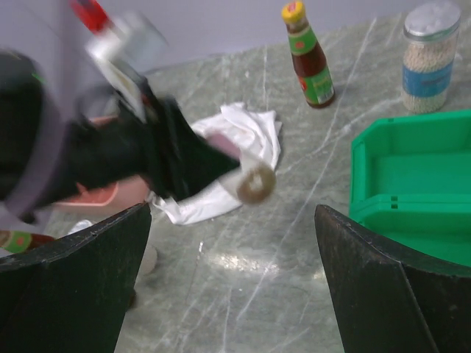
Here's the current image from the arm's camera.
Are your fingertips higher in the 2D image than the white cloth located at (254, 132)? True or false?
False.

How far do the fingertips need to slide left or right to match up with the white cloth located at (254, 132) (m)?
0.027 m right, more or less.

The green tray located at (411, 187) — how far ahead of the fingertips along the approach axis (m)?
Looks like 0.165 m.

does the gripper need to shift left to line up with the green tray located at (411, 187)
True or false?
False.

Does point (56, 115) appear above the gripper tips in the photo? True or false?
True.

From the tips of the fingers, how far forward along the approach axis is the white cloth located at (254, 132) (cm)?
That'd be 33.0 cm.

